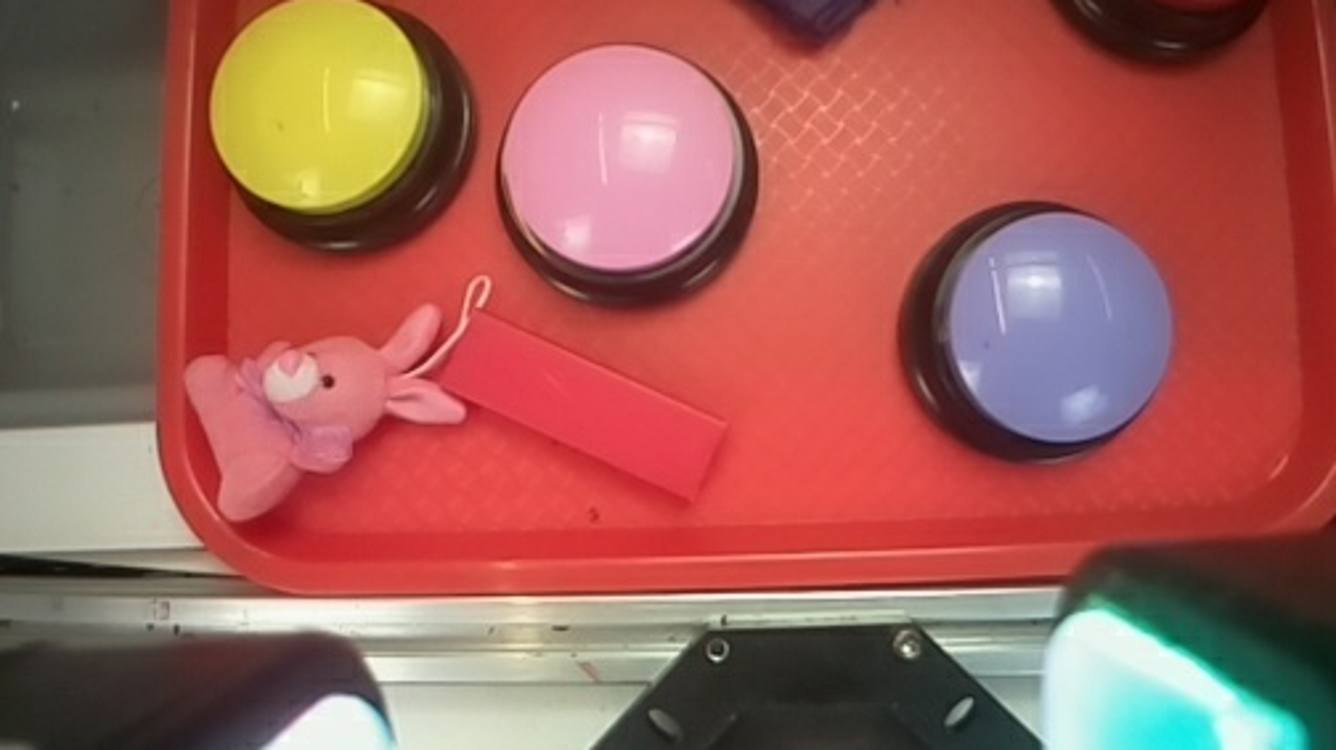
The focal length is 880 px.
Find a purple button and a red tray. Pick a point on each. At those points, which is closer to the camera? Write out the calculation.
Purple button: at (1037, 314), depth: about 28.4 cm
Red tray: at (963, 102), depth: about 32.5 cm
Depths: 28.4 < 32.5
Closer to the camera: purple button
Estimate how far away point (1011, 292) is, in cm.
28.5
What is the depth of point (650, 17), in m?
0.328
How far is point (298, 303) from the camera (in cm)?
31.9
